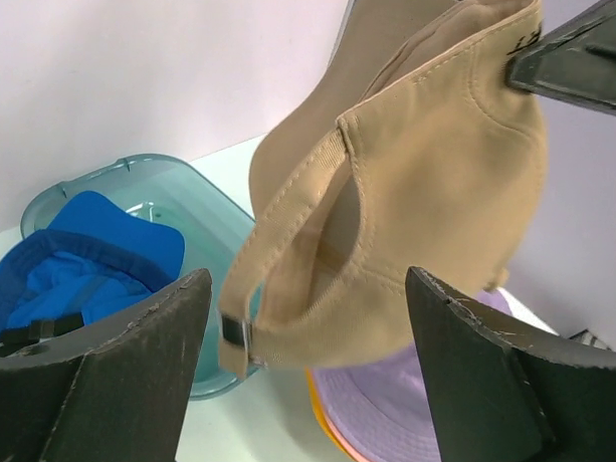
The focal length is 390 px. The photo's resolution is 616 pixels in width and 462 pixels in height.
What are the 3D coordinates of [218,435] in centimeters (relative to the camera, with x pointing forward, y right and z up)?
(47.2, -10.8, -24.7)

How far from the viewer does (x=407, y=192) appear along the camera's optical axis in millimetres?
187

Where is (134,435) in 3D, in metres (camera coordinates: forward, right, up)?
(0.086, -0.038, -0.045)

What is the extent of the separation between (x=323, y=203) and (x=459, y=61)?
3.44 inches

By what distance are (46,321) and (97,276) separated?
70 millimetres

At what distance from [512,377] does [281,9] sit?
0.698 meters

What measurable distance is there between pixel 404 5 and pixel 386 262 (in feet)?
0.496

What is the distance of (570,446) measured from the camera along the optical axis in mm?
61

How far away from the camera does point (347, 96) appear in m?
0.237

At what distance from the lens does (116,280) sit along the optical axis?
1.555 ft

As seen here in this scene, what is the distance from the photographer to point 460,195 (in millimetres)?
190

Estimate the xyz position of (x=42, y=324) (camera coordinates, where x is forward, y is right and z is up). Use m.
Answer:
(0.415, -0.281, -0.100)

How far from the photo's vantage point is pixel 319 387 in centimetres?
40.4

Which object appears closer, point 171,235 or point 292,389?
point 292,389

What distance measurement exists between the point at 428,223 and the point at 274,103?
68.3 cm

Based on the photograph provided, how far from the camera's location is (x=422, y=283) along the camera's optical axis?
131mm

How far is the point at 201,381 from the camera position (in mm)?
435

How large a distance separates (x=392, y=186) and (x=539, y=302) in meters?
0.753

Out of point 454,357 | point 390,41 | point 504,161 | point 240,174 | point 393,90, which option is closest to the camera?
point 454,357

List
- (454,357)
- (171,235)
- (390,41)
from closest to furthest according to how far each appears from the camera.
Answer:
1. (454,357)
2. (390,41)
3. (171,235)

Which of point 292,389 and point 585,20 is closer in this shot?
point 585,20

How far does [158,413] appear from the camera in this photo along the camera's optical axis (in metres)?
0.100

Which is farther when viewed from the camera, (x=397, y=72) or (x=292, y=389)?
(x=292, y=389)
